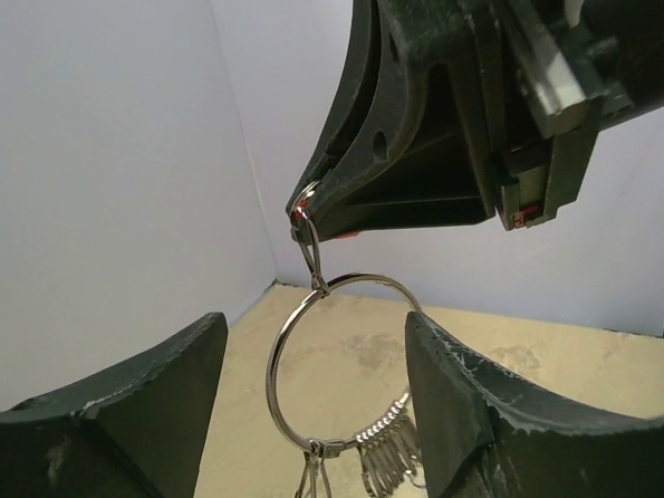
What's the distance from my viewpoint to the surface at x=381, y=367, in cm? 66.5 cm
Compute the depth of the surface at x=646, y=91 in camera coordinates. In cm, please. 10.0 cm
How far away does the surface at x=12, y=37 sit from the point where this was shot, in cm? 52.5 cm
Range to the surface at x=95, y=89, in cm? 61.6 cm
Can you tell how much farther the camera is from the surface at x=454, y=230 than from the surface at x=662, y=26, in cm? 65.2 cm
